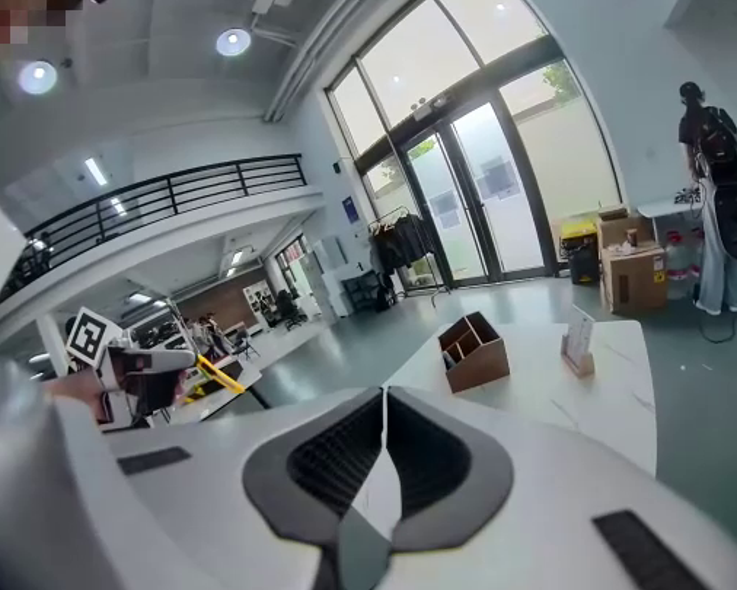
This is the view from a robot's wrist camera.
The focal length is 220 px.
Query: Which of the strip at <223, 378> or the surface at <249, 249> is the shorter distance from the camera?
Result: The strip at <223, 378>
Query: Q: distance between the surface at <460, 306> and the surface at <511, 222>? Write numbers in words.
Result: One hundred thirty-two centimetres
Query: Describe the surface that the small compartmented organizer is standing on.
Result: A white table with faint veining
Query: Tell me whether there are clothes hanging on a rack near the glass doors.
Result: Yes, dark clothes are hanging there.
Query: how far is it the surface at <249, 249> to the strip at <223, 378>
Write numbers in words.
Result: Five hundred ninety-three centimetres
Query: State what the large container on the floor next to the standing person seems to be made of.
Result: It seems to be made of brown cardboard.
